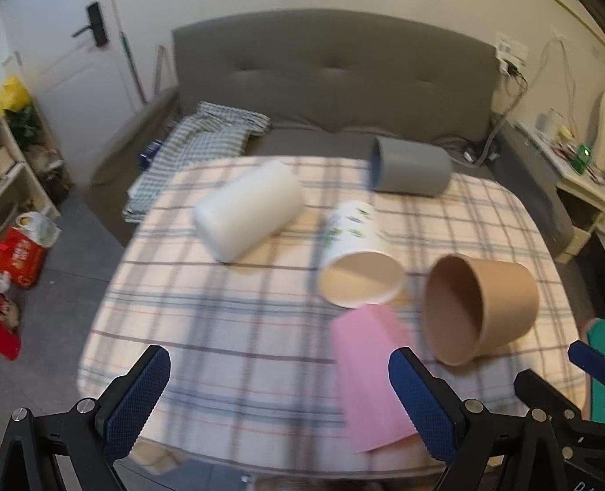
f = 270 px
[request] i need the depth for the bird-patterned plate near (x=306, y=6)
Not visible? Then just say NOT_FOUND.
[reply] NOT_FOUND
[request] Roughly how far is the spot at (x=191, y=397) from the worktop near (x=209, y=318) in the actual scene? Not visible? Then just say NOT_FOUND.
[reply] 75 mm
